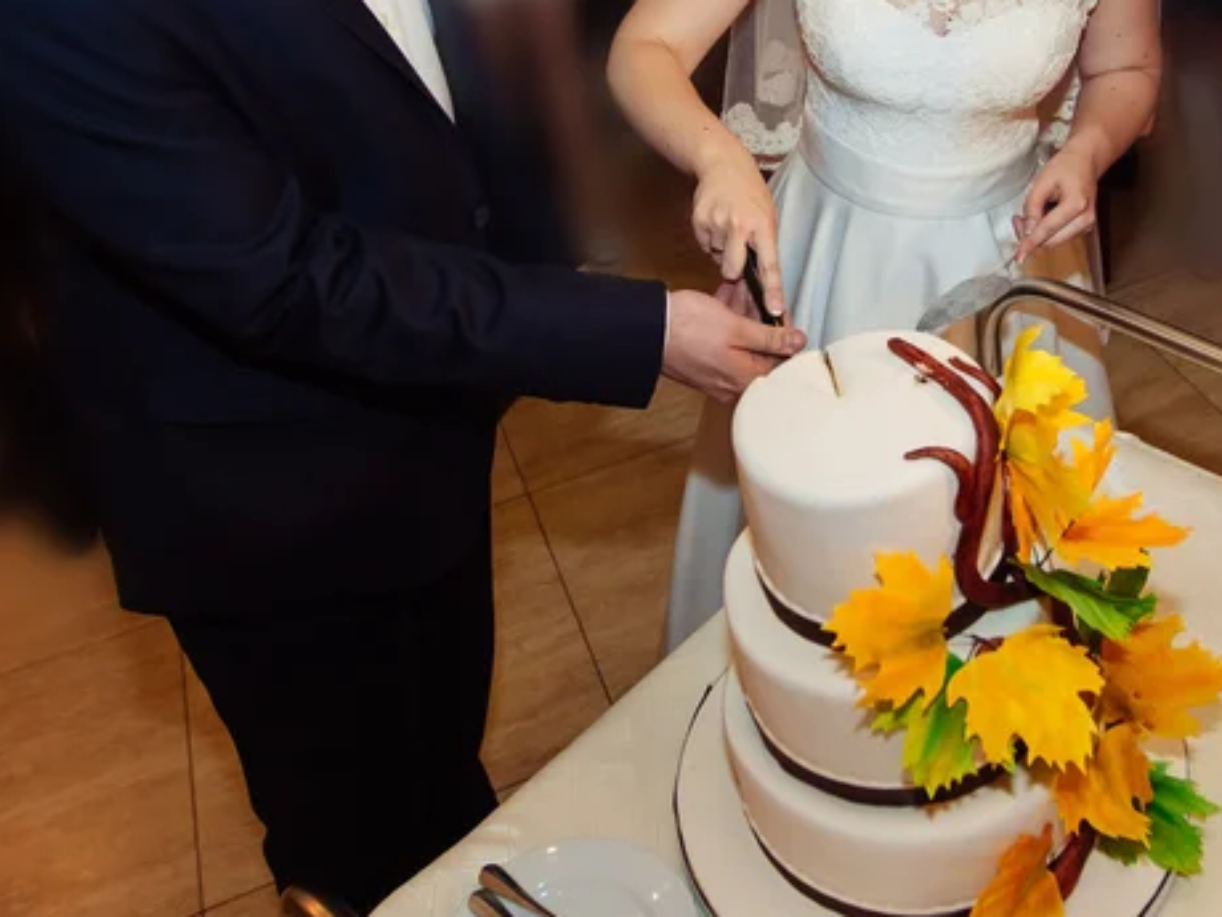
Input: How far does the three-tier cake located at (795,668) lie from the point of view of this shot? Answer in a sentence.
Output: Measured from the camera, the three-tier cake located at (795,668) is 1.57m away.
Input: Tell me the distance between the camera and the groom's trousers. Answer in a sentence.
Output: The distance between the camera and the groom's trousers comes out to 2.20m.
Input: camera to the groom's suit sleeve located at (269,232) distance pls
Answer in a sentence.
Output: Along the camera's viewing axis, the groom's suit sleeve located at (269,232) is 1.71m out.
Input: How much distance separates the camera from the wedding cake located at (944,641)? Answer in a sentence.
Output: The wedding cake located at (944,641) has a depth from the camera of 1.51m.
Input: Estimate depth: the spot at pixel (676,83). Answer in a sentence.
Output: From the lens, the spot at pixel (676,83) is about 2.18m away.
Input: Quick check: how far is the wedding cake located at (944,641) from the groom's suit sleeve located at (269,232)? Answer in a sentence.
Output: distance from the wedding cake located at (944,641) to the groom's suit sleeve located at (269,232) is roughly 0.58m
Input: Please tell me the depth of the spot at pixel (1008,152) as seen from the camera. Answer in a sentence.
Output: From where the picture was taken, the spot at pixel (1008,152) is about 2.27m away.
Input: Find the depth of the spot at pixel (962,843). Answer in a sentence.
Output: The camera sees the spot at pixel (962,843) at a depth of 1.62m.
